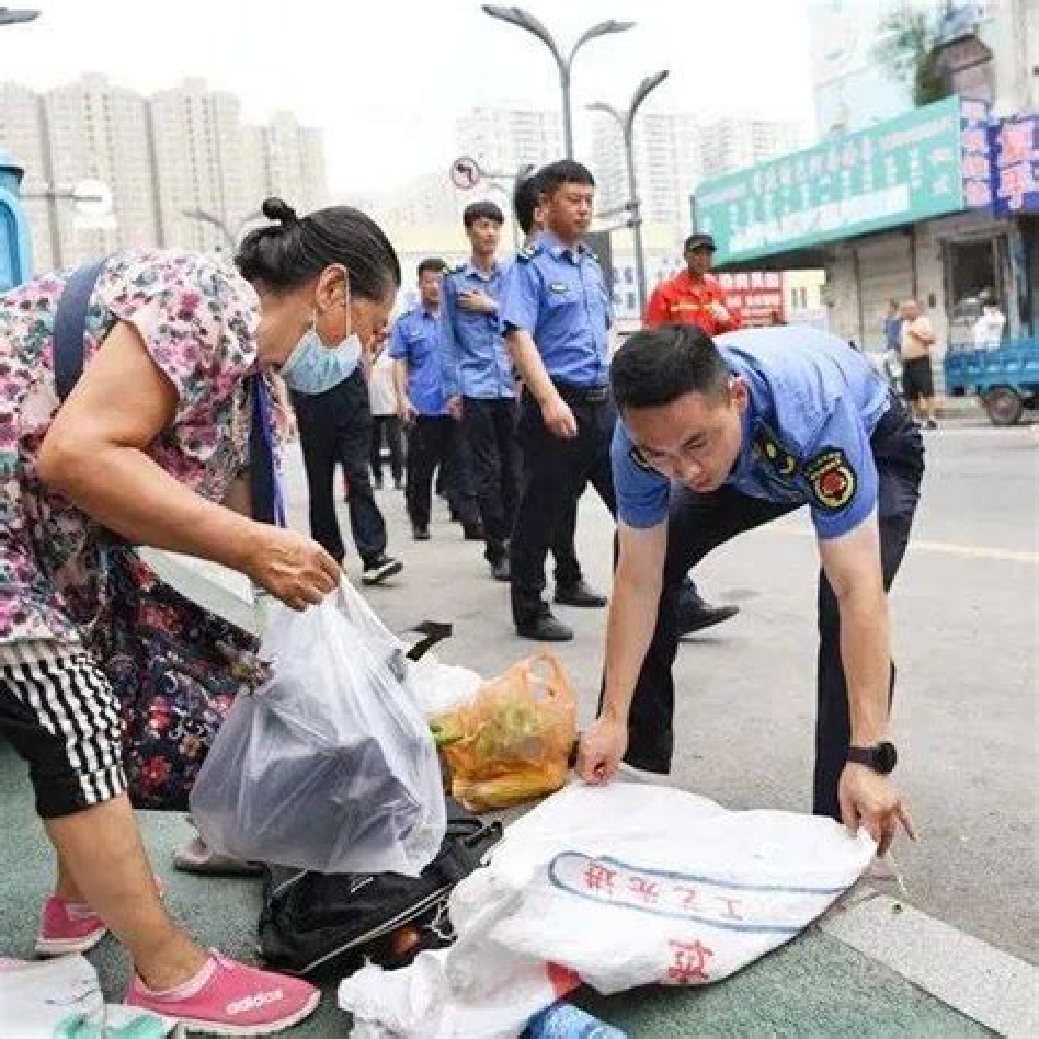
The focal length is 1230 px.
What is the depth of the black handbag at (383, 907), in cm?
194.4
